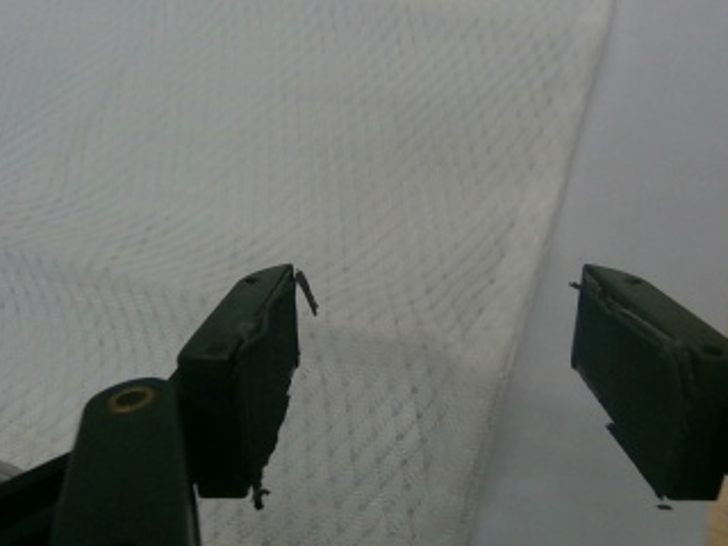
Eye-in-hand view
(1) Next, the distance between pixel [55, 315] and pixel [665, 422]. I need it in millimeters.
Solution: That's roughly 194 millimeters.
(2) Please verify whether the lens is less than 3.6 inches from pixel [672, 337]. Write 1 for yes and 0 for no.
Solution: 1
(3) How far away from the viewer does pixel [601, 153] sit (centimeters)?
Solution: Its depth is about 18.7 centimeters.
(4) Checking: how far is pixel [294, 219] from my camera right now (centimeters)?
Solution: It's about 18.9 centimeters away.
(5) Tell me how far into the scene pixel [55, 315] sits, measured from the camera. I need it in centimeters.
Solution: I'd estimate 18.5 centimeters.
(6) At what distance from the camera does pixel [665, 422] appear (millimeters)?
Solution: It's about 69 millimeters away.
